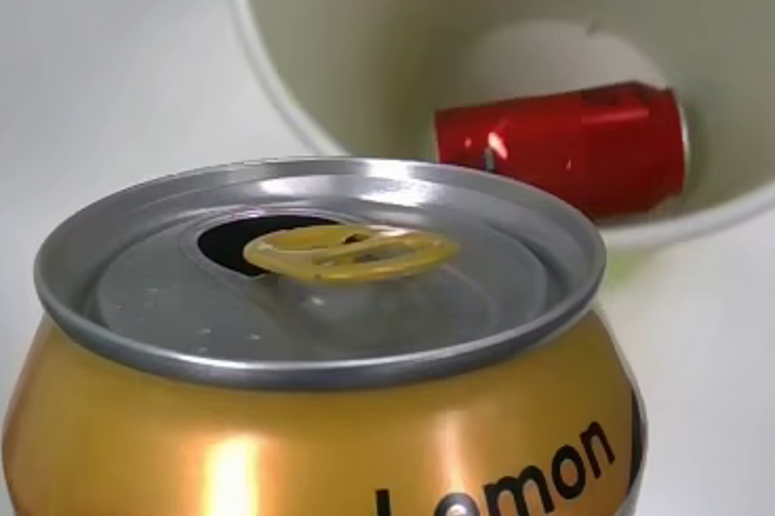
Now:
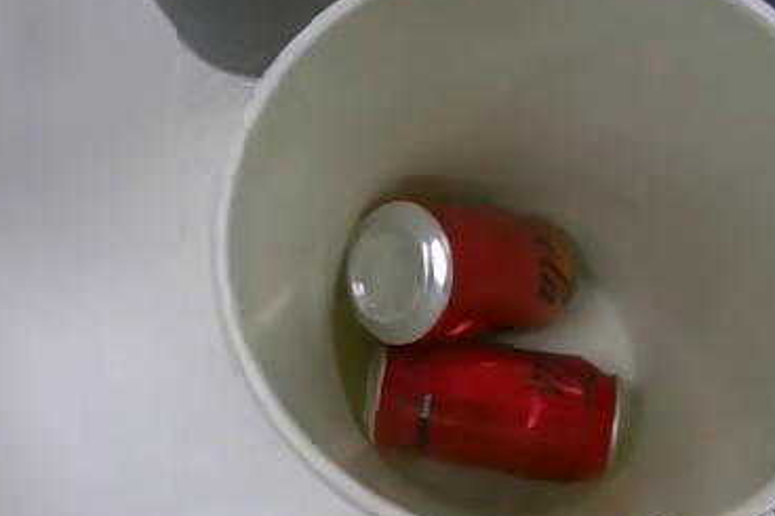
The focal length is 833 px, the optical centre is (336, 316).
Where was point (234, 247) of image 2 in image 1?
[259, 12]
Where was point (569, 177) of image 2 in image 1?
out of view
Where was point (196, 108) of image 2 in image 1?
out of view
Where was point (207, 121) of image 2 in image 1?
out of view
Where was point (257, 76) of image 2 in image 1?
out of view
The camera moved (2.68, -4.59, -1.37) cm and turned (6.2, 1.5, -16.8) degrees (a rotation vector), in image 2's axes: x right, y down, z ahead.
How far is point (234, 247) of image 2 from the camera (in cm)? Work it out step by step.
Same point in image 1: (259, 12)
Lens distortion: small
Corrected for the turn = (259, 12) rotated by (-6.2, -1.5, 16.8) degrees = (316, 97)
Parallax in y = 97 - 247 = -150 px
Pixels from centre = 97 - 316 = -219 px
Depth = (focal length × move down - pixels from centre × move ahead) / parallax = (833 × (-4.59) - (-219) × (-1.37)) / (-150) = (-3823.47 - 300.03) / (-150) = -4123.5 / (-150) = 27.5 cm
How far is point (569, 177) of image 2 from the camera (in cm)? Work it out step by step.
Same point in image 1: out of view, so can't triangulate
Depth ≈ 40.0 cm
